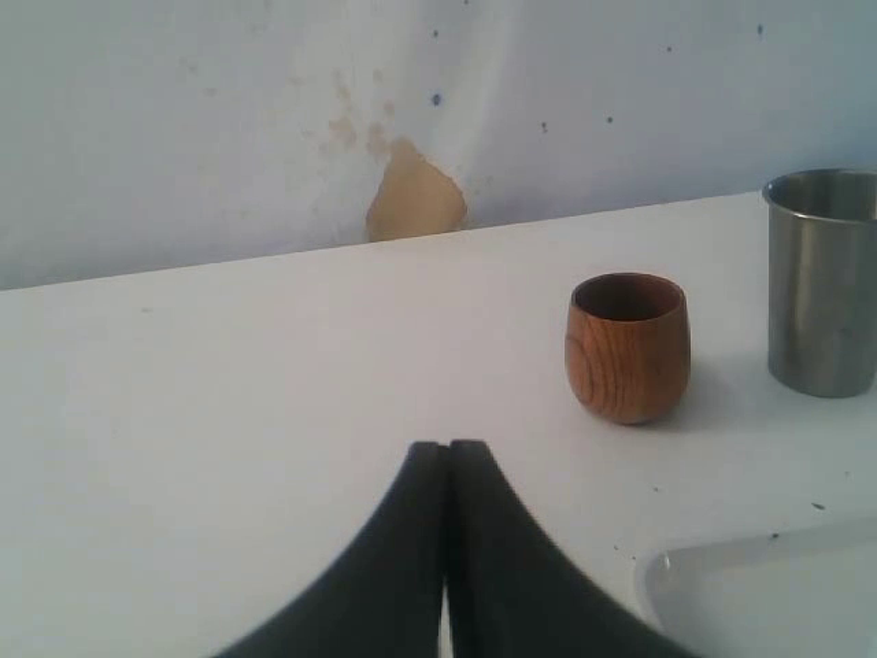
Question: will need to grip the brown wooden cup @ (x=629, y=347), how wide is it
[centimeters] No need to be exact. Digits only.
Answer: 7

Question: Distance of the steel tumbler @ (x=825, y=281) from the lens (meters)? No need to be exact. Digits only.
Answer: 0.37

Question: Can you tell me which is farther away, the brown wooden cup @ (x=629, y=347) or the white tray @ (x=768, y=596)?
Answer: brown wooden cup

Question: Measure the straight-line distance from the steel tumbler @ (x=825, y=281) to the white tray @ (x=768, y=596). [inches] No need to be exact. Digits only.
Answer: 7

